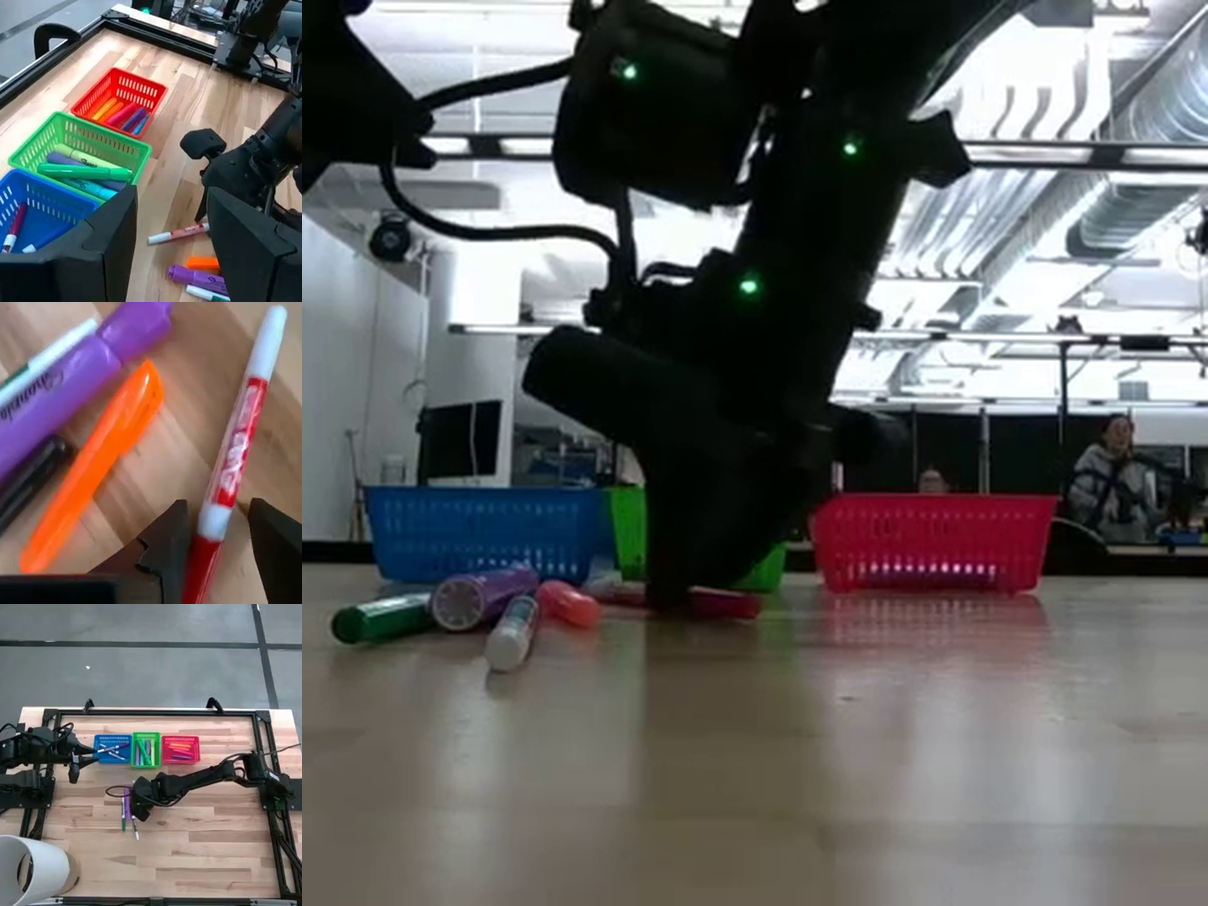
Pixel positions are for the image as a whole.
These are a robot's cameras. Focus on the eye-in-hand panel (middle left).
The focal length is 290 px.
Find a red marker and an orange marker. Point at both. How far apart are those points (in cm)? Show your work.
Red marker: pixel (229, 471), depth ≈ 9.9 cm
Orange marker: pixel (95, 462), depth ≈ 9.9 cm
Offset in the image plane ≈ 4.6 cm
Depth offset = 9.9 - 9.9 = 0.0 cm
Distance = sqrt(offset in the image plane^2 + depth offset^2) = sqrt(4.6^2 + 0.0^2) = 4.6 cm
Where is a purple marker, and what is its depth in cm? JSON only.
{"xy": [38, 409], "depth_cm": 9.8}
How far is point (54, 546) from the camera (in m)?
0.101
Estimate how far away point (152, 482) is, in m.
0.108
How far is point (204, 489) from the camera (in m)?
0.108
